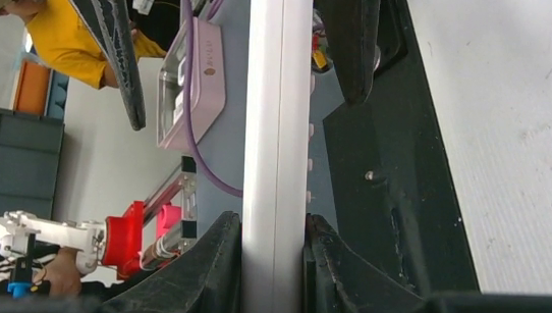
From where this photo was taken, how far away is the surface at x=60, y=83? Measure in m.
2.646
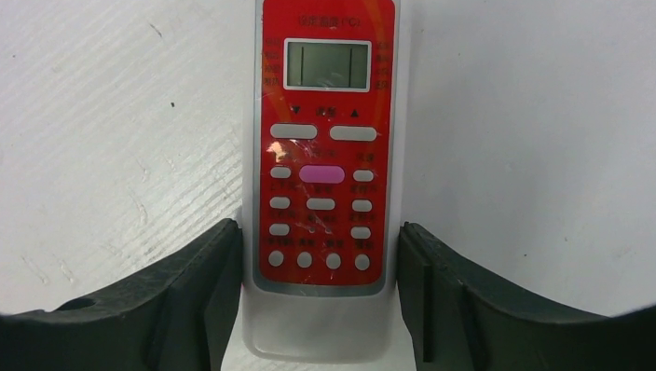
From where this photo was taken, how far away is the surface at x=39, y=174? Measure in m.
0.154
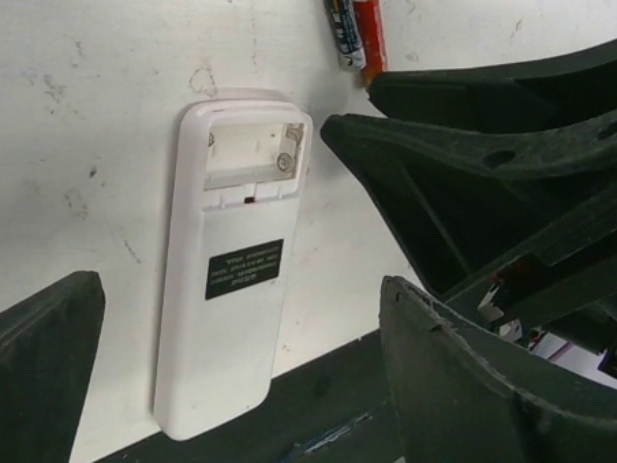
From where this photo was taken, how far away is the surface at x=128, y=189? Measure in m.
0.191
